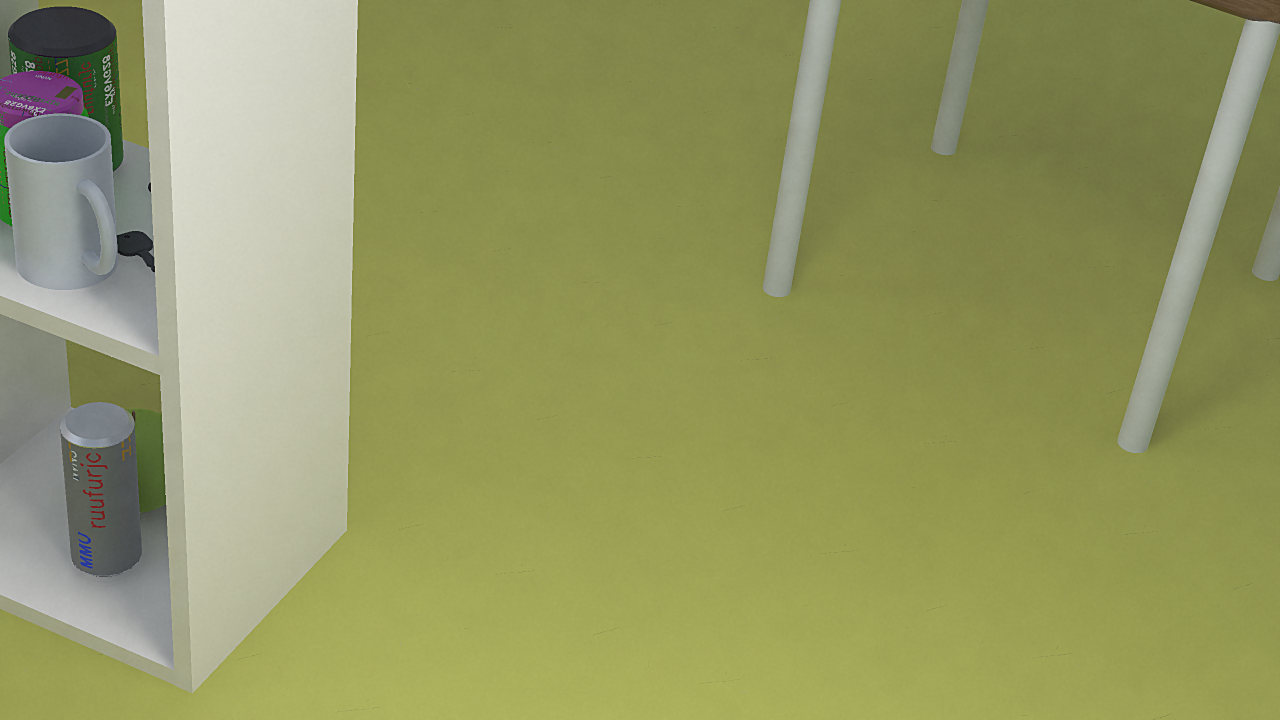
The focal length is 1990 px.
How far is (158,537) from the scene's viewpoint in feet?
5.138

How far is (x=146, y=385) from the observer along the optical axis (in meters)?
1.747

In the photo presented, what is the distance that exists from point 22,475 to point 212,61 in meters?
0.547

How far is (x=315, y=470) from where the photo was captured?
1526 millimetres

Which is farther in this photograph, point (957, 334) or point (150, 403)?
point (957, 334)

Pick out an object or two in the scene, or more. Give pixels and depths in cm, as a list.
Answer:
- mug (62, 200): 129.7 cm
- key (136, 246): 138.3 cm

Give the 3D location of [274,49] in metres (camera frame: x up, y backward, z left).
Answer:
(0.198, -1.265, 0.233)

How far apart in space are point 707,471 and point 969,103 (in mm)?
804

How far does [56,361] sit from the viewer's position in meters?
1.646

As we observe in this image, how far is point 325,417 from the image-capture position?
1.512 metres

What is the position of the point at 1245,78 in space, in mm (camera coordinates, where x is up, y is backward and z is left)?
(226, -1593, -485)

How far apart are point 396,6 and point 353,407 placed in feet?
2.623

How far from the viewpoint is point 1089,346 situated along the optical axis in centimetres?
194.9

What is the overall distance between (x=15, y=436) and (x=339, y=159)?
16.89 inches

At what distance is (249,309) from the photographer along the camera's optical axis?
1346 millimetres

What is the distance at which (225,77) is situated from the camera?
1.222m

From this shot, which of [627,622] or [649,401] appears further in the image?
[649,401]

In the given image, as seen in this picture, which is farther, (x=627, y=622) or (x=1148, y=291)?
(x=1148, y=291)
